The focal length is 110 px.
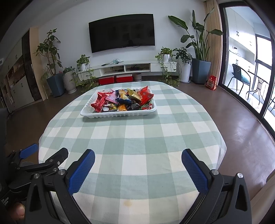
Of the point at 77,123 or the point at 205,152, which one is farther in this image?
the point at 77,123

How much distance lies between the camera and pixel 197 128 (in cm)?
30.1

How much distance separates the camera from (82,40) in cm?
154.3

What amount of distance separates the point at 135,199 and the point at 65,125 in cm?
36.3

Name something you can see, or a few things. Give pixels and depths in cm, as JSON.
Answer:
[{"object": "packets", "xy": [123, 101], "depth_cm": 37.9}]

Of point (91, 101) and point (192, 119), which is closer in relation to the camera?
point (192, 119)

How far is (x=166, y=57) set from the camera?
1.769m

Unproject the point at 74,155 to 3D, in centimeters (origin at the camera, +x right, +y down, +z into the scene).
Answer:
(-17.7, 10.0, 24.3)

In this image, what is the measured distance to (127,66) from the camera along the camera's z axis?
200.6 cm

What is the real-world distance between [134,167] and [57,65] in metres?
2.725

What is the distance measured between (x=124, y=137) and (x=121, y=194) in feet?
0.519

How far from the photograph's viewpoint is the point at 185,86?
1922mm

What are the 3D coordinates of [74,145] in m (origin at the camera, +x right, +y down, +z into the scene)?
(-0.194, 0.079, 0.273)

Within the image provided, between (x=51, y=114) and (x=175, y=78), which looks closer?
(x=51, y=114)

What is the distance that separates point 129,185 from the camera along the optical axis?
0.184 metres

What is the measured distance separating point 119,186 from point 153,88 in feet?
1.621

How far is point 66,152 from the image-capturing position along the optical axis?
13.7 cm

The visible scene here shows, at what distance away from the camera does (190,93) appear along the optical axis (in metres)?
1.670
